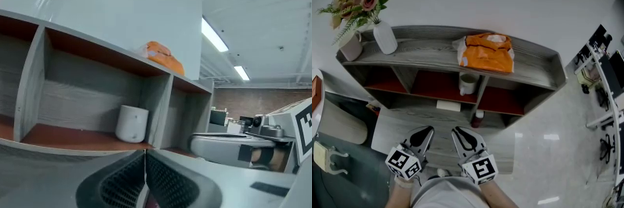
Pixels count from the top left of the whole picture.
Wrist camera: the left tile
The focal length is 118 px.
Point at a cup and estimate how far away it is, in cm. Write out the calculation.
Position in the image: (132, 122)
Opposite edges: (117, 121), (145, 127)
Size in pixels = √((145 − 117)² + (127 − 121)²) = 29 px
Real size ≈ 7.9 cm
Depth = focal length × real size ÷ size in pixels = 118 × 7.9 ÷ 29 = 32.1 cm
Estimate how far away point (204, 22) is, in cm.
148.1
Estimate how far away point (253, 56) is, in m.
2.420
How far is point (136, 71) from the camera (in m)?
0.358
